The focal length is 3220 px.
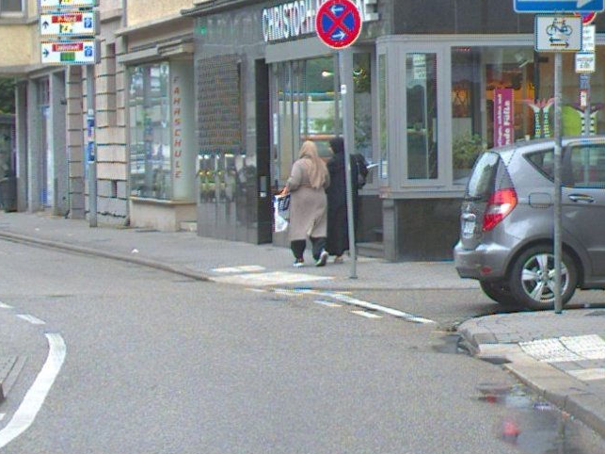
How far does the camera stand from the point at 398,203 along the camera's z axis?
4240 cm

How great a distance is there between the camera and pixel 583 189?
28.0 meters

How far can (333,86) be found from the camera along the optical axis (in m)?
45.6

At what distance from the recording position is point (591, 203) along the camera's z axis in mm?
29244

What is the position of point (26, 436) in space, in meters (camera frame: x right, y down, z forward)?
(-1.47, 1.11, 17.33)

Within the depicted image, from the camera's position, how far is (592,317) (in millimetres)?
27516

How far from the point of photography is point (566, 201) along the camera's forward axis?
2944 centimetres

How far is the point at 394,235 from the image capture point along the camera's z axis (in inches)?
1671

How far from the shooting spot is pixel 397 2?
40.3 meters

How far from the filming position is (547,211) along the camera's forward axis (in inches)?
1156
